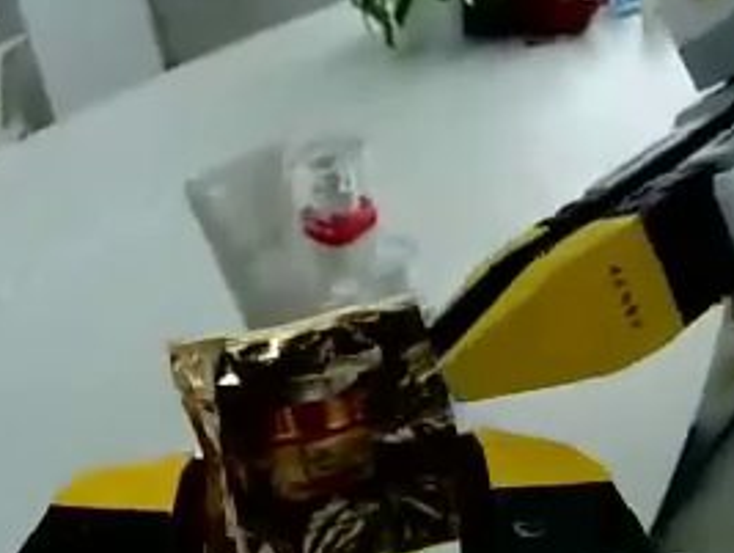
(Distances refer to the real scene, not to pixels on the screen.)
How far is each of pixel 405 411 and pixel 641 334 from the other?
0.052 m

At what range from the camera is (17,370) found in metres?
0.445

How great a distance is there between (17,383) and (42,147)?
2.246ft

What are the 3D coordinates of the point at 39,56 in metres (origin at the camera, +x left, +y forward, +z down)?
(1.587, 2.351, -1.024)

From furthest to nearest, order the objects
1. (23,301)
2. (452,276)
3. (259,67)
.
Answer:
1. (259,67)
2. (23,301)
3. (452,276)

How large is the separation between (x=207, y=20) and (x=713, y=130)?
12.154ft

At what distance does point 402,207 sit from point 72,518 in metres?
0.519

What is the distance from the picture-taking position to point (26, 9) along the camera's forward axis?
220.4 cm

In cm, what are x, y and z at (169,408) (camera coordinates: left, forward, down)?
(13.9, 39.8, 9.9)

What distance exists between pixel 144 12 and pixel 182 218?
2695 millimetres

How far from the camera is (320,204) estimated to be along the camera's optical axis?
319mm

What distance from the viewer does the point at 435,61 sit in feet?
3.157

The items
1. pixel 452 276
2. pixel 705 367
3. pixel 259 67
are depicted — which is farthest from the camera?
pixel 259 67

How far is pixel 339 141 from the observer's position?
32.1 centimetres

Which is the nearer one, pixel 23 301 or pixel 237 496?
pixel 237 496

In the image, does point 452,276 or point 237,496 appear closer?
point 237,496

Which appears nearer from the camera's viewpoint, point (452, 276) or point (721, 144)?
point (721, 144)

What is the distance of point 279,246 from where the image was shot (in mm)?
299

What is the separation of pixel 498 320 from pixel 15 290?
0.591 m

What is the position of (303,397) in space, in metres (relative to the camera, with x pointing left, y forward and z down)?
(0.013, 0.121, 0.026)

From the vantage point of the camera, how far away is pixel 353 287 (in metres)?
0.290

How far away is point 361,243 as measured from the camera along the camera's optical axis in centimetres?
32.6

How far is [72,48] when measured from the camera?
2476 millimetres
